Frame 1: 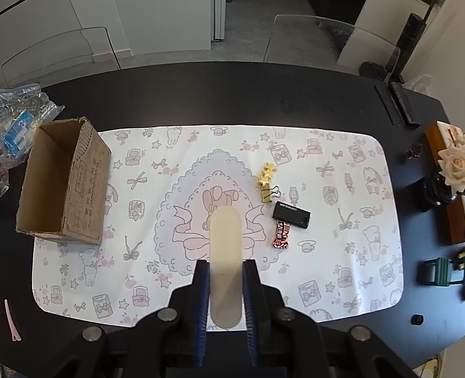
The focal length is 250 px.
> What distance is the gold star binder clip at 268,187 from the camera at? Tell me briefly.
Maybe 17.7 in.
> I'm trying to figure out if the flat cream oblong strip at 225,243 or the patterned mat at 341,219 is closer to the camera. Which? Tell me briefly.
The flat cream oblong strip, it seems.
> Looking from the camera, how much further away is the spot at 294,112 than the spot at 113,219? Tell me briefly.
by 4.2 in
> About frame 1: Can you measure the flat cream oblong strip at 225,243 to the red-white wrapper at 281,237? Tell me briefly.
roughly 12.4 in
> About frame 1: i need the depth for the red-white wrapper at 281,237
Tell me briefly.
16.6 in.
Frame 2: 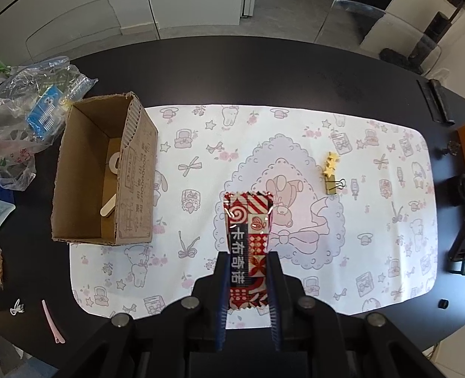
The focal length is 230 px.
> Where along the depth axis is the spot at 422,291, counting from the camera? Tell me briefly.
Approximately 13.7 in.
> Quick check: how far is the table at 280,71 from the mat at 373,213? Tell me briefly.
Just about 13.6 in.
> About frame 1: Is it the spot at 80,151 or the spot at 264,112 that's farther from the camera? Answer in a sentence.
The spot at 264,112 is the farther one.
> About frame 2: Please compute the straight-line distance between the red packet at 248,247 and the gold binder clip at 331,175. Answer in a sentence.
They're about 12.5 in apart.
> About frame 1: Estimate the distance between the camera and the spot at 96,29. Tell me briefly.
49.9 in or so.
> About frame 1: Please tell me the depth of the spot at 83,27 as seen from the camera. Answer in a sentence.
That's 47.7 in.
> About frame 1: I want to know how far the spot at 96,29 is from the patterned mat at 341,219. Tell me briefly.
About 72.9 in.
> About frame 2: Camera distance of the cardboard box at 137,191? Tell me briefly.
12.0 in.
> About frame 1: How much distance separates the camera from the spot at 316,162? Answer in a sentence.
It's about 19.3 in away.
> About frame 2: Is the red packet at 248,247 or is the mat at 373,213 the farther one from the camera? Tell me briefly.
The mat, I'd say.
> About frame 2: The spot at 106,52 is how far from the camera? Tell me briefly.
Depth: 17.6 in.
